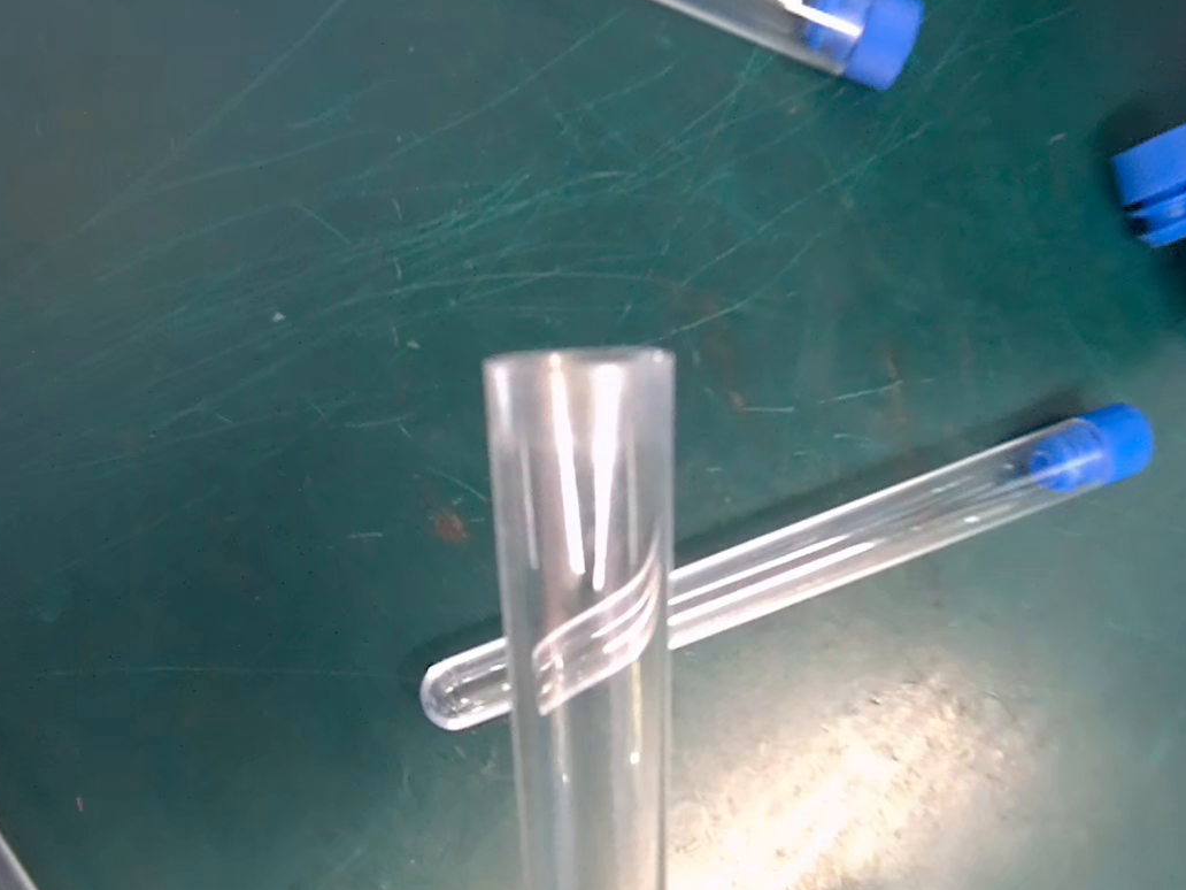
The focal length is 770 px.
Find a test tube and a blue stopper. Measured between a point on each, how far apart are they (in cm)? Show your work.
Test tube: at (841, 545), depth ≈ 17.0 cm
Blue stopper: at (1094, 450), depth ≈ 16.8 cm
Difference in the image plane ≈ 5.8 cm
Depth difference = 17.0 - 16.8 = 0.2 cm
Distance = sqrt(difference in the image plane^2 + depth difference^2) = sqrt(5.8^2 + 0.2^2) = 5.8 cm
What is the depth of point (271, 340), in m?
0.15
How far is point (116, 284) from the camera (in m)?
0.15
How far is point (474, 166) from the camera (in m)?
0.16
